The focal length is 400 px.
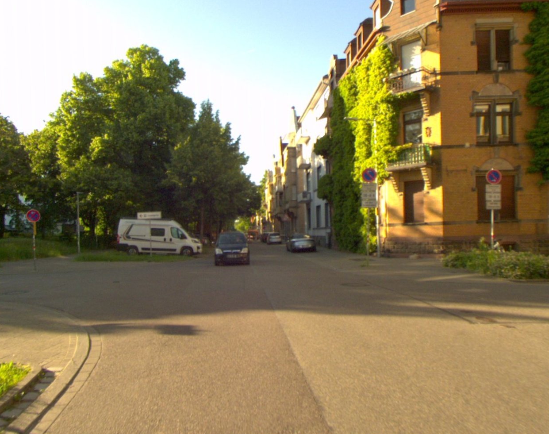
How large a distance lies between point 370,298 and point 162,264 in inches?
558

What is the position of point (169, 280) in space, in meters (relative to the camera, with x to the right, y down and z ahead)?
(-3.71, 2.21, 13.54)

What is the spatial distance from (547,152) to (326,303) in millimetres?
15224

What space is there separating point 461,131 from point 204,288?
14.2 meters

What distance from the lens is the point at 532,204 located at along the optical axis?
19.4 metres

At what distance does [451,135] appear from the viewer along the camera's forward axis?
19.3 m

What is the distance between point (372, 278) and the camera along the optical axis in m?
14.7

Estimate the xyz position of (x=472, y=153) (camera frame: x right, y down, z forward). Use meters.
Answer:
(8.79, -2.84, 19.28)

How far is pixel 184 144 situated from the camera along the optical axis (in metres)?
28.9

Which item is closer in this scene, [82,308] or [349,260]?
[82,308]

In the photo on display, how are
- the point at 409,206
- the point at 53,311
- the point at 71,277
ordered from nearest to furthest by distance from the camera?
1. the point at 53,311
2. the point at 71,277
3. the point at 409,206

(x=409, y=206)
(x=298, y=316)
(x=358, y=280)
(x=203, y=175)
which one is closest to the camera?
(x=298, y=316)

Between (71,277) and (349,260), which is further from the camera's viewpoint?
(349,260)

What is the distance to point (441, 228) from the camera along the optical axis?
1923 centimetres

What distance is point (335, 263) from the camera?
2049 centimetres

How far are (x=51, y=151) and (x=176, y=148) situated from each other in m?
11.6

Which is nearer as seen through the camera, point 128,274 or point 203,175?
point 128,274

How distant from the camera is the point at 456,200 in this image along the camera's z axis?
1917cm

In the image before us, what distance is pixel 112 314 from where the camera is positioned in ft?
27.2

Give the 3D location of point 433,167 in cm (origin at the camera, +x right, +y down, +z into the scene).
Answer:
(712, -220, 1921)

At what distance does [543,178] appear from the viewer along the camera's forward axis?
19.4m

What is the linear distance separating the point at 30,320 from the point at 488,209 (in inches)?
652

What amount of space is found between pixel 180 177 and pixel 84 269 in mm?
11679
